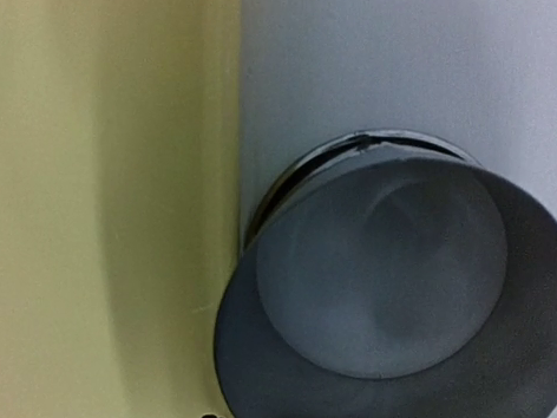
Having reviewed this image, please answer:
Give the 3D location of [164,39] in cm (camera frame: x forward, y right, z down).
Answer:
(7.6, -2.3, -3.5)

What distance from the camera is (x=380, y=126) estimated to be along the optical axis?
0.252ft

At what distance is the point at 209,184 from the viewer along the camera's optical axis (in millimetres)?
82

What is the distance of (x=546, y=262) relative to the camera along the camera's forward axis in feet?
0.216

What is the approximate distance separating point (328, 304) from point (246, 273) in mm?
18

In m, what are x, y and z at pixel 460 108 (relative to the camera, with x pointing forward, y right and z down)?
(0.074, 0.036, -0.020)

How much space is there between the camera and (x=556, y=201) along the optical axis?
2.94 inches

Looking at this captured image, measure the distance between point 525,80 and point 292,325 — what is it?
7.0 centimetres

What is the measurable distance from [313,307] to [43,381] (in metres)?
0.090

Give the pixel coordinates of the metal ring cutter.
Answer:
(404, 312)

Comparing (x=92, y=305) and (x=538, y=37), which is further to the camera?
(x=92, y=305)

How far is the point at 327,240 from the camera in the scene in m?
0.076

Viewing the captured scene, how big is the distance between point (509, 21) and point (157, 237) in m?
0.088

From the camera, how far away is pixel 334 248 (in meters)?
0.076

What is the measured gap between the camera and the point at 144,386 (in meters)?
0.097

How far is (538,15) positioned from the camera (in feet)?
0.217

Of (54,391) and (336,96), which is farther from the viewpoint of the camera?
(54,391)
